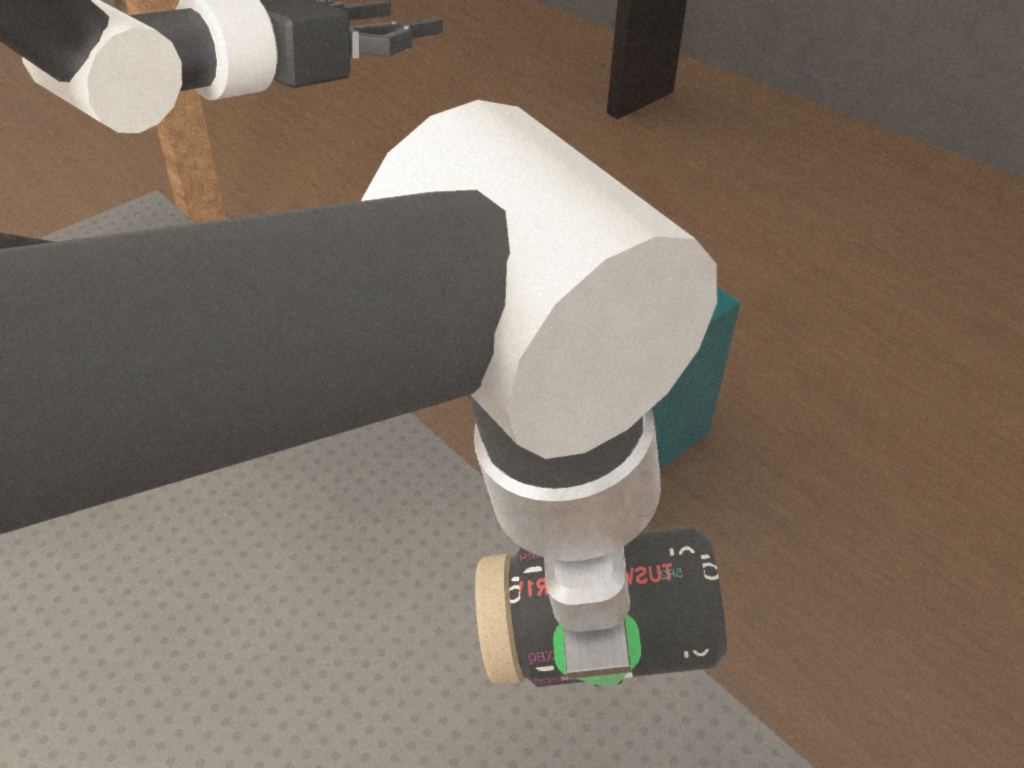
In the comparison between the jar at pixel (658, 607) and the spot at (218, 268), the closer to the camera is the spot at (218, 268).
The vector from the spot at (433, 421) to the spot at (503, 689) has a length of 1.112 metres.
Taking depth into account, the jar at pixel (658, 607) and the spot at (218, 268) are 0.267 metres apart.
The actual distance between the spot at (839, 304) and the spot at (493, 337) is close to 1.793 metres.
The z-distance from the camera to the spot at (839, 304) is 1.947 metres.
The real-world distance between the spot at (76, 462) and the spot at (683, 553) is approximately 0.289 metres.
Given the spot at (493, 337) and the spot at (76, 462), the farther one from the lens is the spot at (493, 337).
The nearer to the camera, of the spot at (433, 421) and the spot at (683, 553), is the spot at (683, 553).
